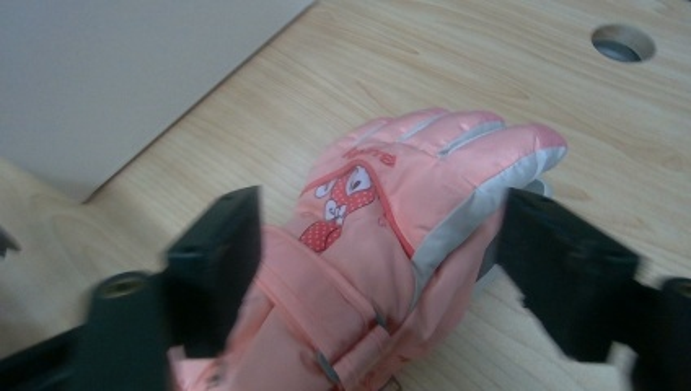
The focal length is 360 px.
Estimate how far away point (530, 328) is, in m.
0.199
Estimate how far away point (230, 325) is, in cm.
7.6
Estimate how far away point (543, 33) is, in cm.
31.4
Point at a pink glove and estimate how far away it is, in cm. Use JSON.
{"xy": [411, 180], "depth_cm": 14.9}
